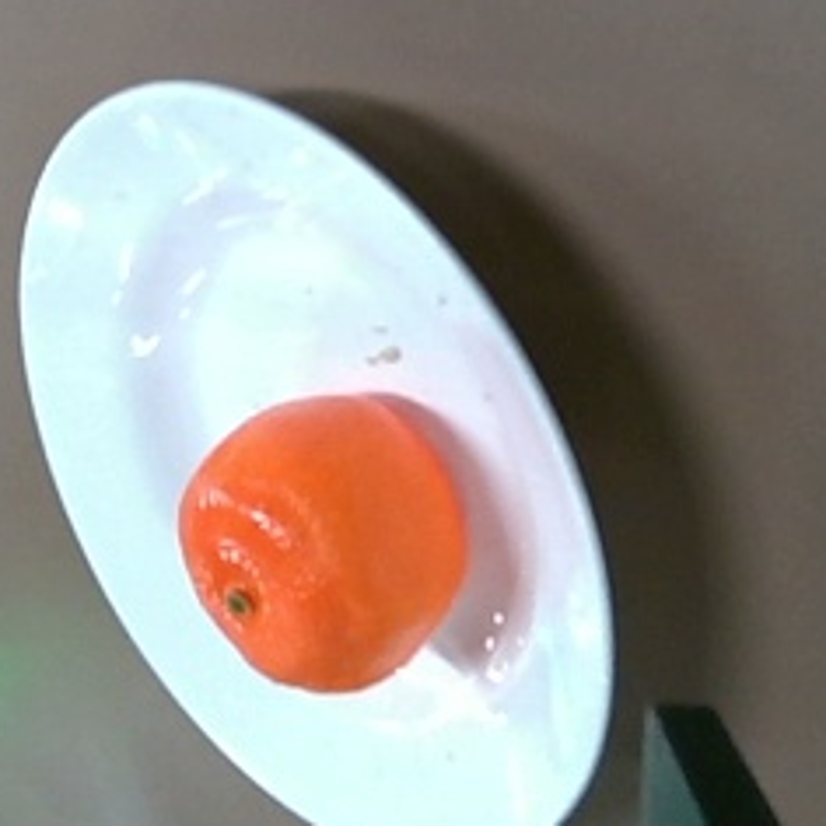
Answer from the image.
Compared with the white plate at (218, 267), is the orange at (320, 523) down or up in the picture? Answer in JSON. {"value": "down"}
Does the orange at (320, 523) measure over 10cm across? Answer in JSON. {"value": false}
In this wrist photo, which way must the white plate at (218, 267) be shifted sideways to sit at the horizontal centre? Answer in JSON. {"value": "right"}
